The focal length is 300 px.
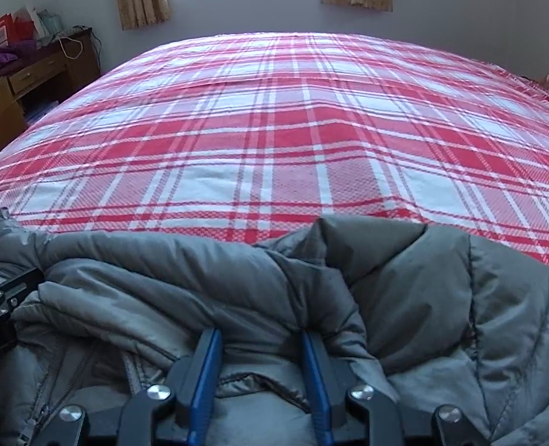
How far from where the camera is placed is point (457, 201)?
0.590 feet

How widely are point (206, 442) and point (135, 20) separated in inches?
79.10

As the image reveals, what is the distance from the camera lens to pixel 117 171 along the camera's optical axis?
8.97 inches

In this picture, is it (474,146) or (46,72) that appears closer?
(474,146)

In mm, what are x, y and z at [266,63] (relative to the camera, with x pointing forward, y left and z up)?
(475, 10, 282)

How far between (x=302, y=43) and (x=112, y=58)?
164.9 cm

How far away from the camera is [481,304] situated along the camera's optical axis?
10.2 cm

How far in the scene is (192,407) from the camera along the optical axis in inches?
2.65

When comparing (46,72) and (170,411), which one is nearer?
(170,411)

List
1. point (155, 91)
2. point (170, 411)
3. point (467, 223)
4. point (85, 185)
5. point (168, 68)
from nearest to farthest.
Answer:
1. point (170, 411)
2. point (467, 223)
3. point (85, 185)
4. point (155, 91)
5. point (168, 68)

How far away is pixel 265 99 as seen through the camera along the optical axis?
322 millimetres

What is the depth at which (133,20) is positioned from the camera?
4.486 feet

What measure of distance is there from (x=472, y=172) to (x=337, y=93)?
186mm

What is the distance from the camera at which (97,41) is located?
1502mm

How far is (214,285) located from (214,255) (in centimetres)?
1.2

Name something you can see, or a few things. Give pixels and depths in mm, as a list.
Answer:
- red-and-white plaid sheet (291, 135): 249 mm

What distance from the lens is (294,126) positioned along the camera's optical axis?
0.856 feet

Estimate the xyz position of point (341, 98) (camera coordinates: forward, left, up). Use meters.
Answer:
(0.316, -0.076, 0.143)
